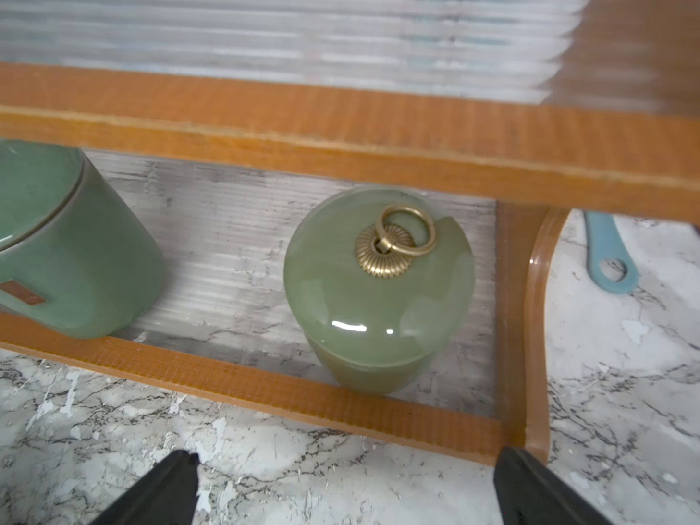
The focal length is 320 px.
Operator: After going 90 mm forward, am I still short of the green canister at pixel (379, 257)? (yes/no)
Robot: No
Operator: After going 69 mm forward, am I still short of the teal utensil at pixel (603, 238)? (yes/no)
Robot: Yes
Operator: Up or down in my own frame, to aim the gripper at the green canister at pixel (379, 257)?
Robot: Up
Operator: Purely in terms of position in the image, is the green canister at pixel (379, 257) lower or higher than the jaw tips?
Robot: Higher
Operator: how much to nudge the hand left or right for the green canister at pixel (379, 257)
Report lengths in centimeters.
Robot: Right: 1.4 cm
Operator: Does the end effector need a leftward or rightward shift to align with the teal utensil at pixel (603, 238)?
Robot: Right
